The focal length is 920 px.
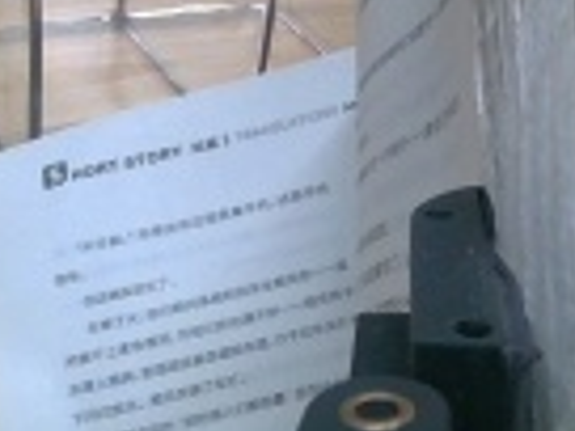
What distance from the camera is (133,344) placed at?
0.711 ft

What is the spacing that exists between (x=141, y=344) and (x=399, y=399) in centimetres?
15.0

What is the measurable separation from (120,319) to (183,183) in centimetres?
3.5

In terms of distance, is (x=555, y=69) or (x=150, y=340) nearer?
(x=555, y=69)

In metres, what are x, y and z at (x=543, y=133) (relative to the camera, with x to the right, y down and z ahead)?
(0.024, -0.008, 0.082)

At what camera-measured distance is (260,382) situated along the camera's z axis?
0.681ft

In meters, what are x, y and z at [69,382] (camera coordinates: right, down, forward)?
(-0.048, 0.038, 0.217)

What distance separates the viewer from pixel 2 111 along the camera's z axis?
357 millimetres

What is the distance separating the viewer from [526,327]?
81mm

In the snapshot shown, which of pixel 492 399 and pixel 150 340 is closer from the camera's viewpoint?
pixel 492 399

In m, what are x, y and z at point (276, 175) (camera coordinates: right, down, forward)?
(-0.002, -0.009, 0.216)

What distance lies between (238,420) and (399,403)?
0.14m

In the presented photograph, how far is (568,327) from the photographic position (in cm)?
7.9

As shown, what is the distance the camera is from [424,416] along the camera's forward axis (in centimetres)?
7.0

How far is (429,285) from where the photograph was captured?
86 millimetres

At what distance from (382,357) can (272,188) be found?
13.2 centimetres

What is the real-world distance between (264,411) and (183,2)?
29.0cm

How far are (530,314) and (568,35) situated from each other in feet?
0.09

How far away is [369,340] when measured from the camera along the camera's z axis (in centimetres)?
8.9

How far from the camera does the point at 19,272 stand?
0.744 ft
